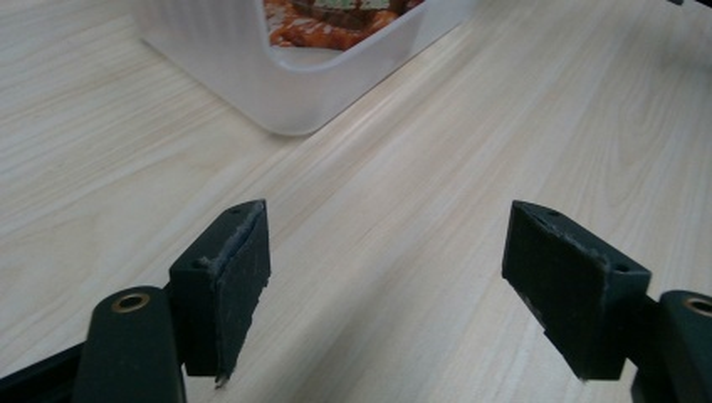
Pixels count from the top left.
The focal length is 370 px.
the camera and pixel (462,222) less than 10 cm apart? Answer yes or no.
No
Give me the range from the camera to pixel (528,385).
Close to 14.4 cm.
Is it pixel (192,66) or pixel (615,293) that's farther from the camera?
Pixel (192,66) lies farther out.
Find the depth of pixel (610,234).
It's roughly 19.7 cm from the lens.
